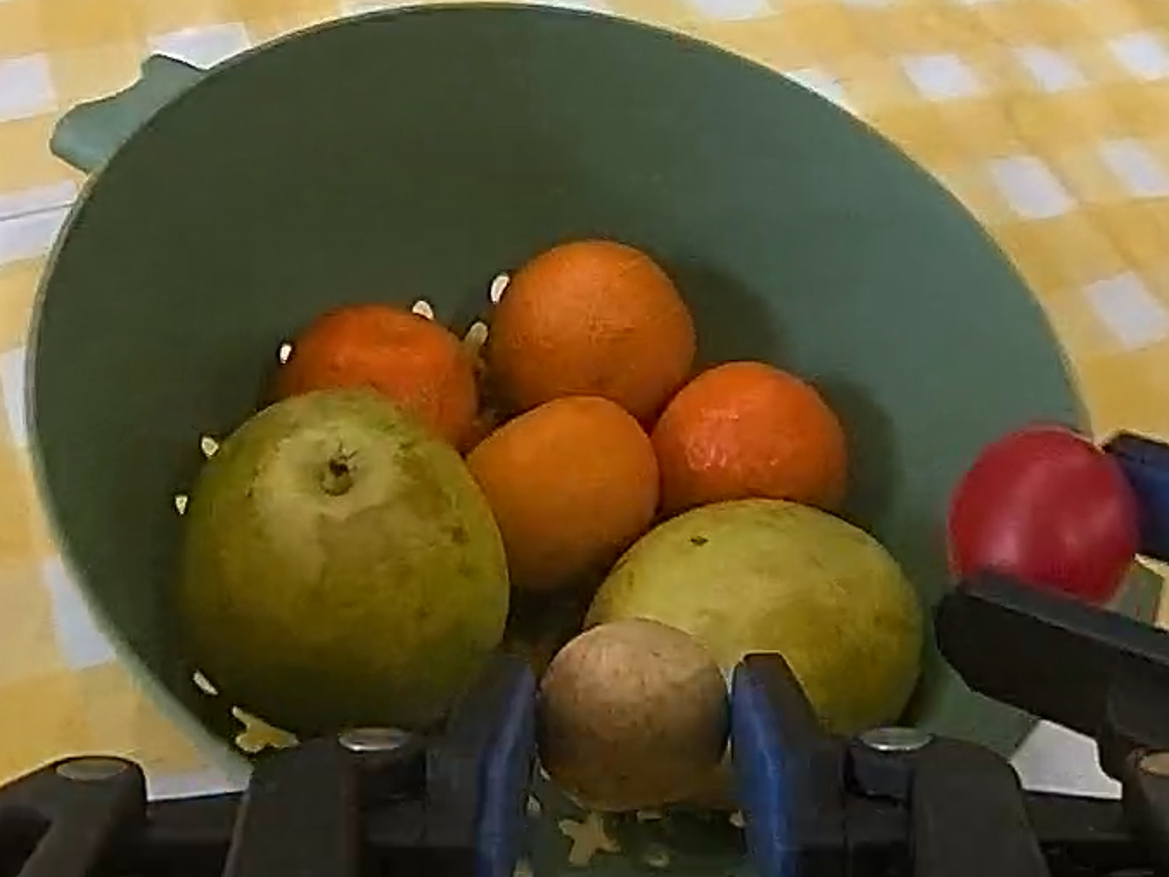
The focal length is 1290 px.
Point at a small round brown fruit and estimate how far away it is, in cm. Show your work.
Position in the image: (635, 715)
Opposite edges: (634, 618), (634, 810)
Apparent span = 810 − 618 = 192 px
Real span ≈ 2.2 cm
Distance = focal length × real span / apparent span = 1290 × 2.2 / 192 = 14.8 cm
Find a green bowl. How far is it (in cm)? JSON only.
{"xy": [471, 127], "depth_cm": 28.7}
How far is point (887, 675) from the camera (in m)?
0.232
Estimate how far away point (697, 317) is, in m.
0.319
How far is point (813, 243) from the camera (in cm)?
29.9
